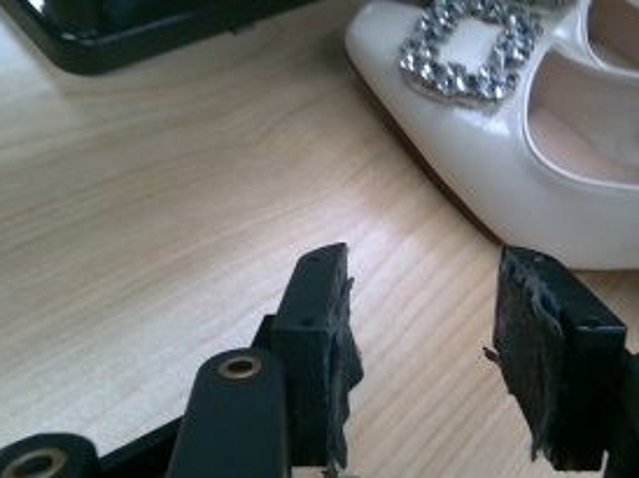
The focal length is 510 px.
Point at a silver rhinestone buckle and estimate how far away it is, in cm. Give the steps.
Location: (444, 80)
Opposite edges: (408, 38), (525, 62)
Size in the image = sqrt((525 - 408)^2 + (62 - 38)^2) = 119 px
Actual size: about 4.1 cm
Depth = focal length * actual size / size in the image = 510 * 4.1 / 119 = 17.6 cm
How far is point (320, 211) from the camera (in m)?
0.177
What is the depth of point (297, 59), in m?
0.207
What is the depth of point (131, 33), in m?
0.171
